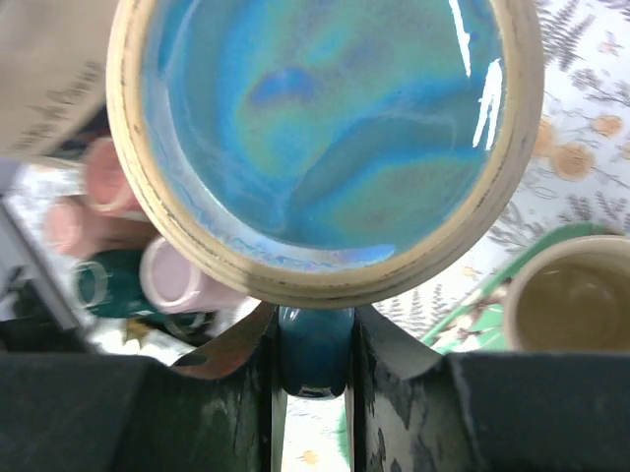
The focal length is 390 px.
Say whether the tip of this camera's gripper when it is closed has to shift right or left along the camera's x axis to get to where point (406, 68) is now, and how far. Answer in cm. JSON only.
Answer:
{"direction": "right", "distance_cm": 1.6}

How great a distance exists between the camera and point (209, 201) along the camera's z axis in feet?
0.240

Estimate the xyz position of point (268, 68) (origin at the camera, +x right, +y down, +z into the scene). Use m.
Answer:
(-0.009, -0.030, 0.067)

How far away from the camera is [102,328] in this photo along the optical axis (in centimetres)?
47.5

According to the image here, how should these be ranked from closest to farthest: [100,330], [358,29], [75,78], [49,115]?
[358,29], [75,78], [49,115], [100,330]

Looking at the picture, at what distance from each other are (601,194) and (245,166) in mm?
340

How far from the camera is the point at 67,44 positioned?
0.277 metres

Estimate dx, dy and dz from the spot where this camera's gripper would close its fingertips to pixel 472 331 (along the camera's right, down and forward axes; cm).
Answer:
(13.6, 6.1, 18.7)

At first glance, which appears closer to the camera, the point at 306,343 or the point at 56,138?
the point at 306,343

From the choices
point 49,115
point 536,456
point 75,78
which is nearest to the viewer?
point 536,456

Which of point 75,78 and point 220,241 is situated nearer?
point 220,241

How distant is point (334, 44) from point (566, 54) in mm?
357

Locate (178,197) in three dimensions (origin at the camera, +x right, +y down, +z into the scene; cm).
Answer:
(-2.6, -0.8, 7.1)

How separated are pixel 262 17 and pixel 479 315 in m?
0.325

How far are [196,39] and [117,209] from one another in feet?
1.161

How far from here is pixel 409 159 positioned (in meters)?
0.068

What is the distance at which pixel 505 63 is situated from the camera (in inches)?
2.39

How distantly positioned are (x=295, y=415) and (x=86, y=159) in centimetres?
34.3

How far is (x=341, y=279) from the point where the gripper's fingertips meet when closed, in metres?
0.078

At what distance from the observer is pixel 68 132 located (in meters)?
0.361

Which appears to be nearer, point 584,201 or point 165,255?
point 584,201

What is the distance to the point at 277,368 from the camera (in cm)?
10.7

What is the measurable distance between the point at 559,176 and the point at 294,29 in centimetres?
33.0

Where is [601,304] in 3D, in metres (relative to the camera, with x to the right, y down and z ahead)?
(0.220, 0.050, 0.296)

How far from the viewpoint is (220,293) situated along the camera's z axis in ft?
1.287

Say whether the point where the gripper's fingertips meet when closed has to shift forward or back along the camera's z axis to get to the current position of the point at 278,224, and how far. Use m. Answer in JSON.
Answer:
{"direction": "back", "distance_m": 0.076}

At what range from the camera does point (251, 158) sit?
71 mm
